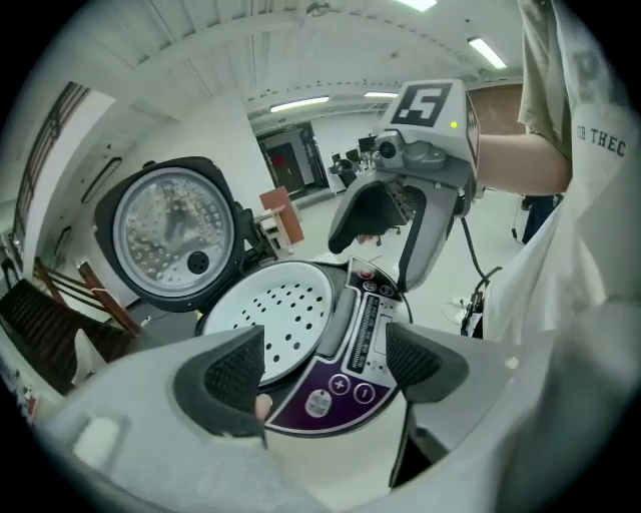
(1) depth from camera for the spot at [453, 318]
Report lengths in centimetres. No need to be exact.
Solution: Looks like 87 cm.
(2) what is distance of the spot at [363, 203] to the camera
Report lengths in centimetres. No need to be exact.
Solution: Looks like 17 cm.
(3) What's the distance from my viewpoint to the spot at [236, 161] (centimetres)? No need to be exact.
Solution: Approximately 199 cm.
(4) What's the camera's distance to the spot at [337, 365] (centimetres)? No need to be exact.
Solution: Roughly 11 cm.
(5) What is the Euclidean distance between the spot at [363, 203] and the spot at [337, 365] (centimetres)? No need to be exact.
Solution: 17 cm
